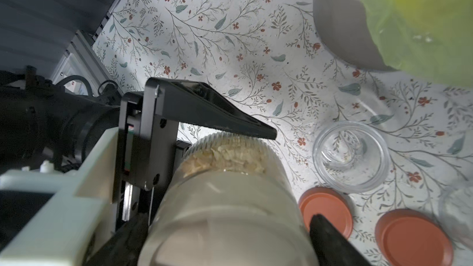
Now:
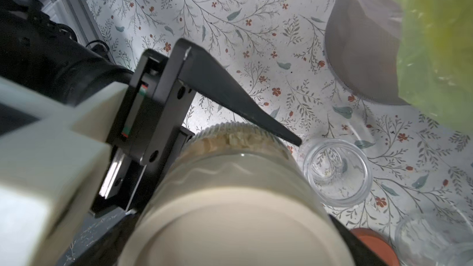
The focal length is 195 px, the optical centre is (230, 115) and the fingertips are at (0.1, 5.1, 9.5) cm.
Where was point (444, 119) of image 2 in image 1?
[439, 78]
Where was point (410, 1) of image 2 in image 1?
out of view
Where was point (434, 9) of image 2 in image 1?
out of view
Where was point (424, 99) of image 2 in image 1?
[411, 62]
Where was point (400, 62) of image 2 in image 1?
[372, 31]
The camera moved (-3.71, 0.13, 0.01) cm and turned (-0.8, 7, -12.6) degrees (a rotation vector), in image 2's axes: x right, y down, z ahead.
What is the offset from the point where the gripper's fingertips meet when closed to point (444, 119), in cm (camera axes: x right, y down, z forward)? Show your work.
In image 1: (439, 78)
Lens distortion: small
With the camera's turn undone = (439, 78) rotated by (0.8, -7, 12.6) degrees = (397, 118)
Parallax in x = 397 − 444 = -47 px
Pixels from centre = 397 − 230 = 167 px
Depth = (focal length × move right − pixels from centre × move ahead) ÷ parallax = (195 × (-3.71) − 167 × 0.01) ÷ (-47) = (-723.45 − 1.67) ÷ (-47) = -725.12 ÷ (-47) = 15.4 cm
Right of the camera = (x − centre x) × depth ÷ focal length = (444 − 230) × 15.4 ÷ 195 = 16.9 cm
Down from the camera = (y − centre y) × depth ÷ focal length = (119 − 115) × 15.4 ÷ 195 = 0.3 cm
Offset = (right, down, depth) − fingertips = (16.9, 0.3, 15.4) − (0.1, 5.1, 9.5) = (16.8, -4.8, 5.9) cm
Between the fingers? no
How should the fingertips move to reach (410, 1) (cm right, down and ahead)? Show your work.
In image 1: out of view, so can't triangulate
Estimated depth ≈ 12.1 cm
Right of the camera ≈ 11.2 cm
Down from the camera ≈ -6.6 cm
Offset = (right, down, depth) − fingertips = (11.2, -6.6, 12.1) − (0.1, 5.1, 9.5) = (11.1, -11.7, 2.6) cm
Between the fingers? no
